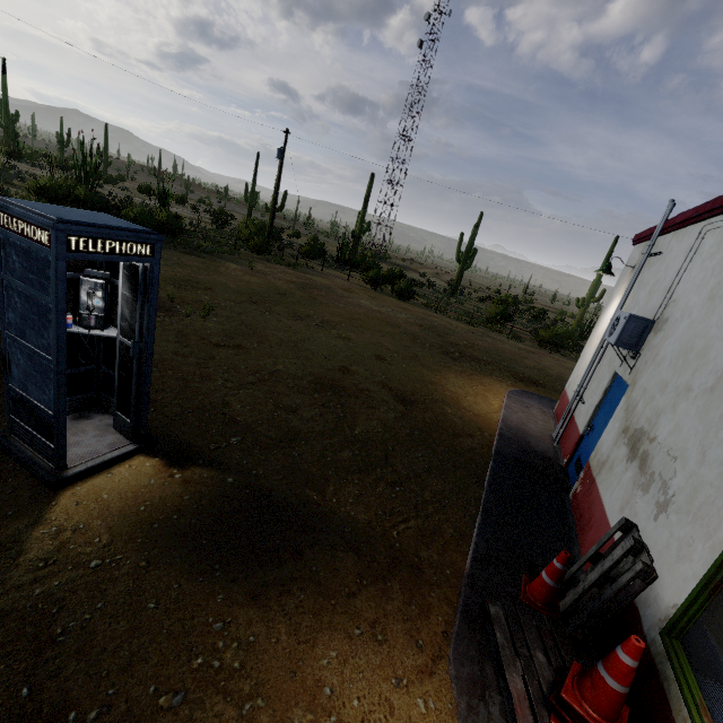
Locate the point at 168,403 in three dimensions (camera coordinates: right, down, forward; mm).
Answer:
(-3084, 678, 5789)

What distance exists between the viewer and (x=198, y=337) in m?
8.74

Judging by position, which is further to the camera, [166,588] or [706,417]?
[706,417]

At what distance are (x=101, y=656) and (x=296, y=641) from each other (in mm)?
1420

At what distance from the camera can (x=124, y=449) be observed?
173 inches

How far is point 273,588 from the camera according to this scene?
3422 millimetres

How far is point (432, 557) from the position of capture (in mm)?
4316

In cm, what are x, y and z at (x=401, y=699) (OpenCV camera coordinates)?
(32, 267, 285)

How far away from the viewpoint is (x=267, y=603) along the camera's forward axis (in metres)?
3.27

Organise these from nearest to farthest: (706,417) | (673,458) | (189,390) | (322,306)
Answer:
(706,417) < (673,458) < (189,390) < (322,306)

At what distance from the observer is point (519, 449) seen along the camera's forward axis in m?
7.65

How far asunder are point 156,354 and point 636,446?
8.19 m

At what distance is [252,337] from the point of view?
982 cm

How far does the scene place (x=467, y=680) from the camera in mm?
3123

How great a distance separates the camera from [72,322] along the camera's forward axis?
430 cm

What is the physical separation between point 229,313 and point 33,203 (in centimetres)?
785

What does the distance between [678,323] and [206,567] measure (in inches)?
255

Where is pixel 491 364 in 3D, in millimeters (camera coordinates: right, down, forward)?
(5033, 109, 13945)

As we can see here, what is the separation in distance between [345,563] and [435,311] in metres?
22.4

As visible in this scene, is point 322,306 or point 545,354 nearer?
point 322,306

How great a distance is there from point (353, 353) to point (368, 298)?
472 inches

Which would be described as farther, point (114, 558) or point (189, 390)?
point (189, 390)

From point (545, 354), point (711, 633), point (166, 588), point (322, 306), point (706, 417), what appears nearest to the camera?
point (711, 633)
